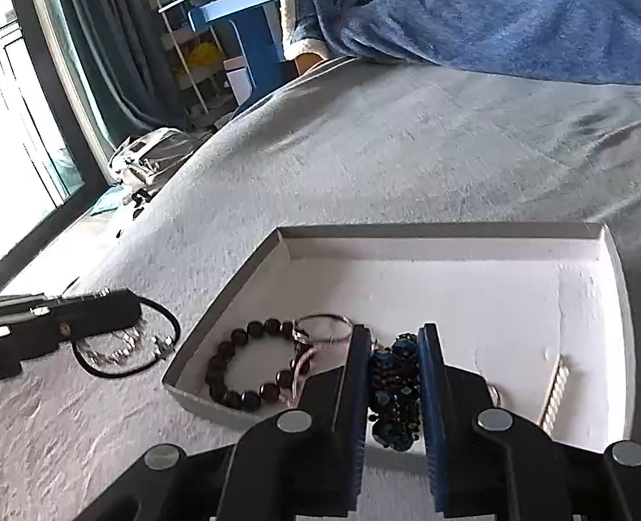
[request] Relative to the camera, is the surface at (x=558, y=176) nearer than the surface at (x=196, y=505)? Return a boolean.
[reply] False
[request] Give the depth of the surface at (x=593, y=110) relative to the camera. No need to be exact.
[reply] 485 mm.
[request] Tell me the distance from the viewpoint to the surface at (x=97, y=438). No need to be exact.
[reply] 305 mm.
